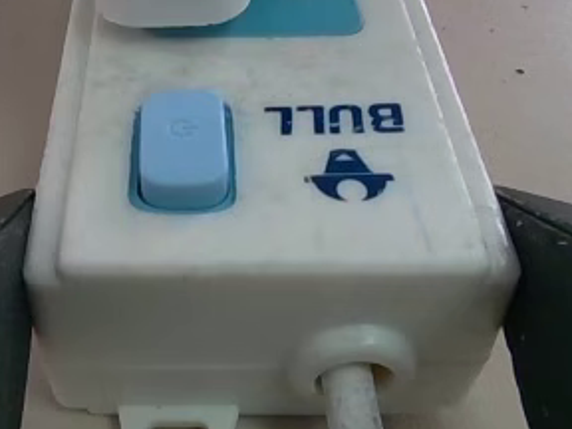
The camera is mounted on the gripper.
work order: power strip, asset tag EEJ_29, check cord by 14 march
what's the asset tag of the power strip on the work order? EEJ_29
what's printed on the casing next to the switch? the word bull and a hat logo
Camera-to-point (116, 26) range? I'd say 0.115 meters.
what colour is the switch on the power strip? the switch is light blue.
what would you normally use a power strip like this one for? it's for plugging several electrical devices into one outlet.
